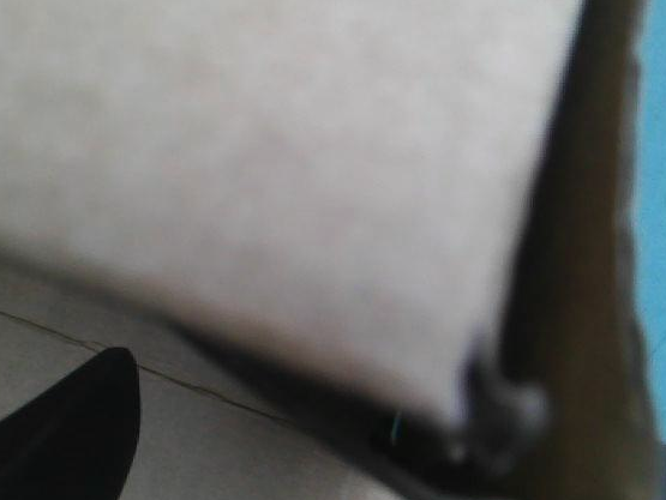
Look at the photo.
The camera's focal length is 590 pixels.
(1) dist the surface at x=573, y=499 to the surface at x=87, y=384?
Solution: 8.1 centimeters
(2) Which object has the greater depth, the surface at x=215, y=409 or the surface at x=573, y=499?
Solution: the surface at x=215, y=409
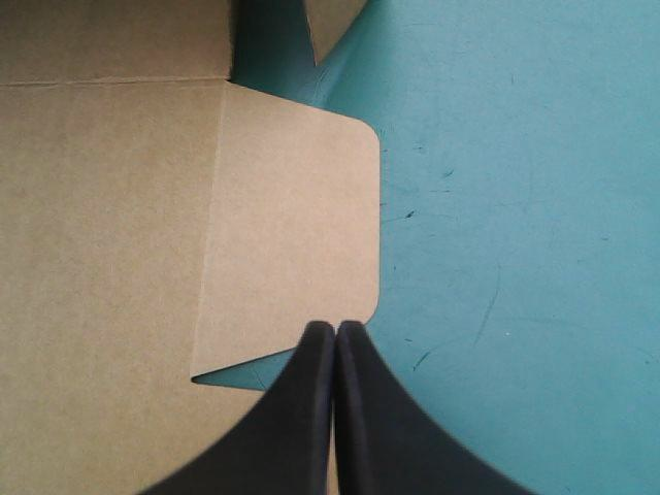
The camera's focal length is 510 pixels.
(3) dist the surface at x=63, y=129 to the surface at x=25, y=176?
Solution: 3.5 centimeters
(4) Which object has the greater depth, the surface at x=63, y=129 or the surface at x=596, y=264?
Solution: the surface at x=63, y=129
